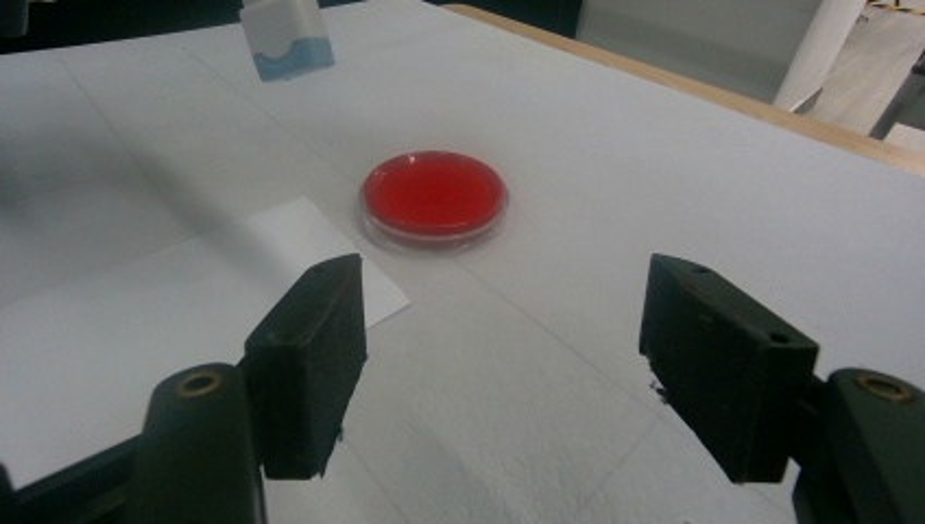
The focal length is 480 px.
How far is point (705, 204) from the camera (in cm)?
28.0
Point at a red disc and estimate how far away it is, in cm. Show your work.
Pixel: (435, 195)
Edges: (363, 194), (505, 194)
Apparent size = 505 − 363 = 142 px
Physical size ≈ 7.5 cm
Distance from the camera = focal length × physical size / apparent size = 480 × 7.5 / 142 = 25.4 cm
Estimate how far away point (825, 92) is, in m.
2.067
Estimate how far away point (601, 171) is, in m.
0.304
